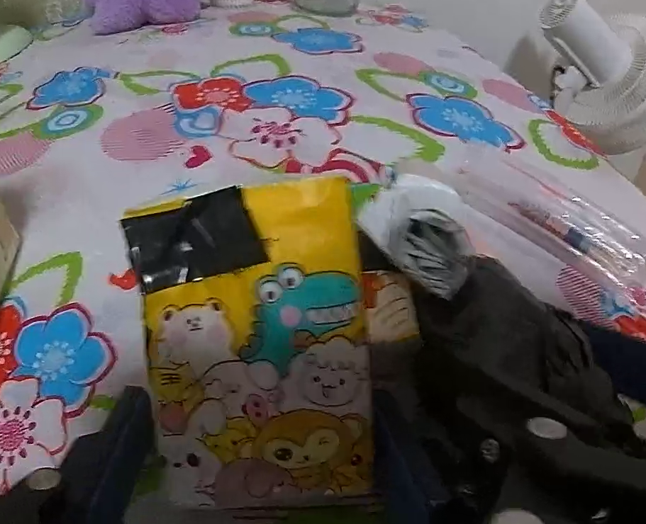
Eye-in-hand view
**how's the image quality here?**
a bit soft and dim

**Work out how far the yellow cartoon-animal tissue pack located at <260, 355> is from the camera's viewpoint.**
Approx. 0.090 meters.

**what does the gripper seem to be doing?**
it seems to be reaching for or handling the cartoon-animal package.

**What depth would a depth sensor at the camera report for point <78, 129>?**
Approx. 0.228 meters.

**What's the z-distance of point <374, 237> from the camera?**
Approx. 0.126 meters.

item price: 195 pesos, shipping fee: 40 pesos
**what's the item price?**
195 pesos

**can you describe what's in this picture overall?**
a yellow package printed with cartoon animals sits on a surface covered in bright floral fabric, with dark gripper parts at the bottom edge. to its right are a crumpled black and silver bundle and some clear plastic packaging. a white fan and part of a fuzzy purple object show near the top.

